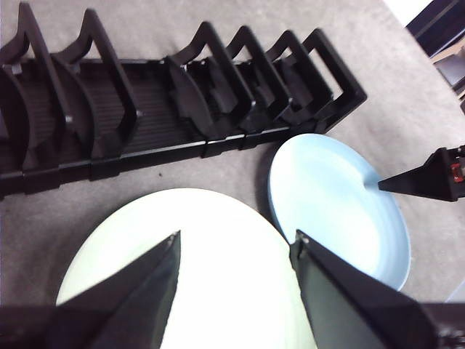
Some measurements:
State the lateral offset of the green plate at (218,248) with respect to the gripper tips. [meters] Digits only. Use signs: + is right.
-0.018

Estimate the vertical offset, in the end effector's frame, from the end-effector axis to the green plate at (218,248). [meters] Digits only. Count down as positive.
0.096

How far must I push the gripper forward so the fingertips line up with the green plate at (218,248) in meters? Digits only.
0.143

